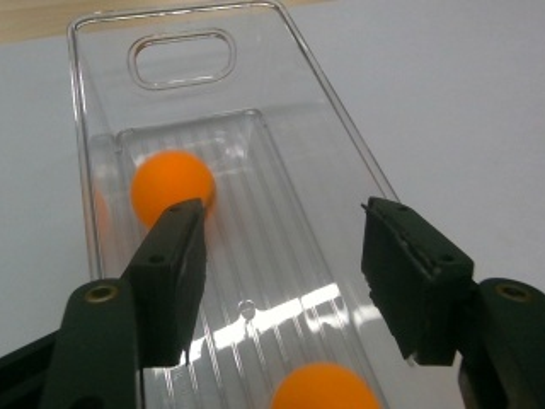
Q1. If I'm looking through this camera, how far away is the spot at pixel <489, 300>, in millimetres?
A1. About 67 millimetres.

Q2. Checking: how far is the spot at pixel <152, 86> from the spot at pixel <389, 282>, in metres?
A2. About 0.168 metres.

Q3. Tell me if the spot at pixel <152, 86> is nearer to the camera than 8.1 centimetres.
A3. No.

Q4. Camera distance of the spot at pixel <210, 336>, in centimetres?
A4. About 16.8 centimetres.

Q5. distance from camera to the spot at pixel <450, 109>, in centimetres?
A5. About 26.3 centimetres.

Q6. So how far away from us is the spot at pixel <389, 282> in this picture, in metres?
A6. About 0.089 metres.

